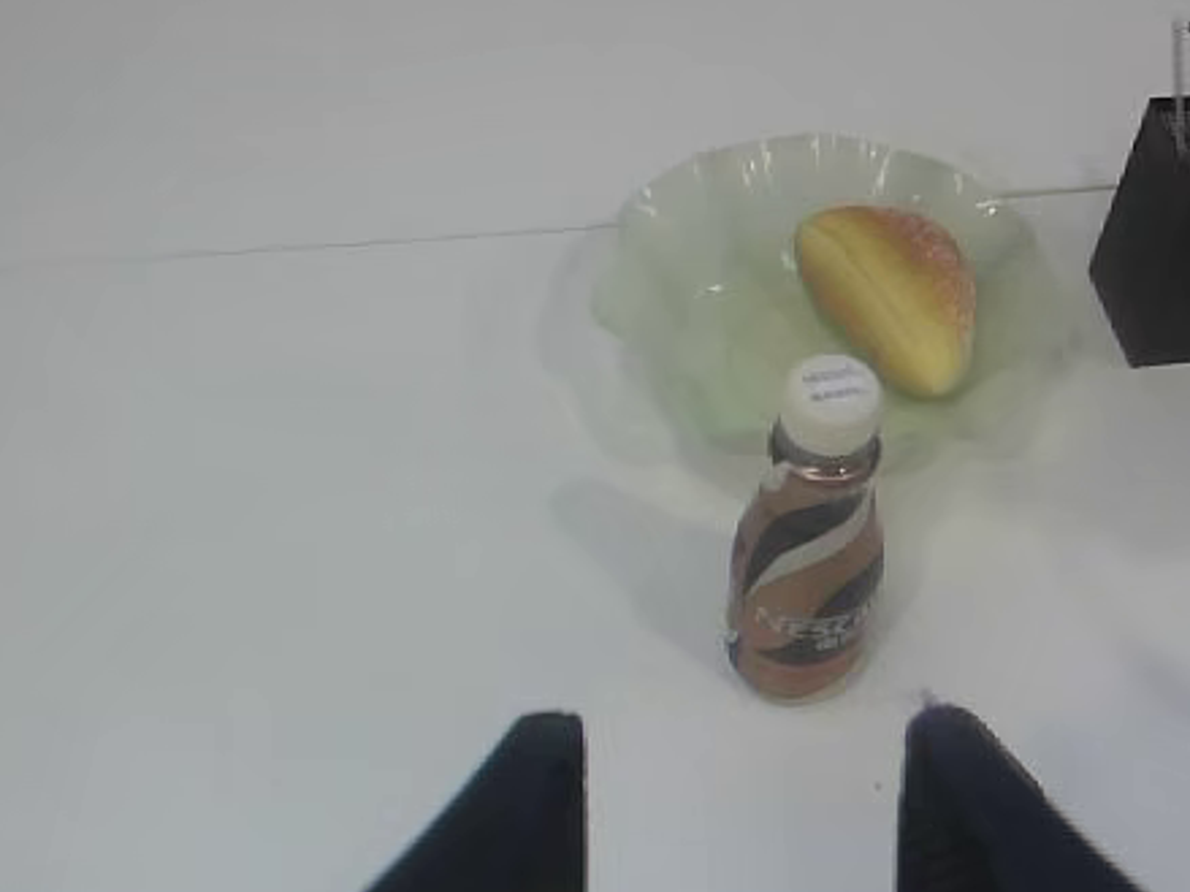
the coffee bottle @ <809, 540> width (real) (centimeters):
5.0
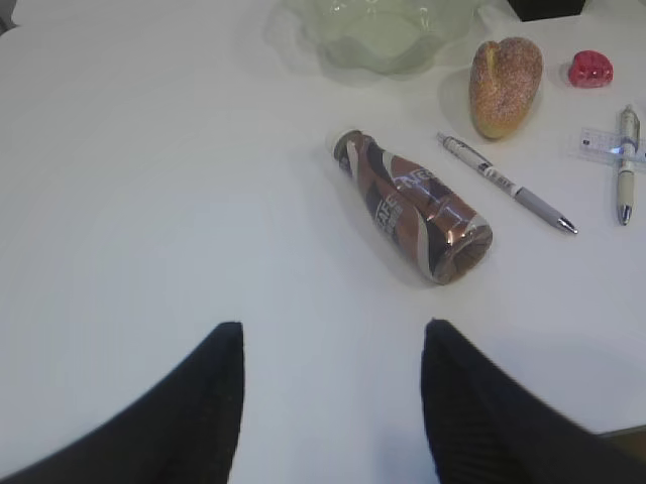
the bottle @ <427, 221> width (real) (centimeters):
5.6
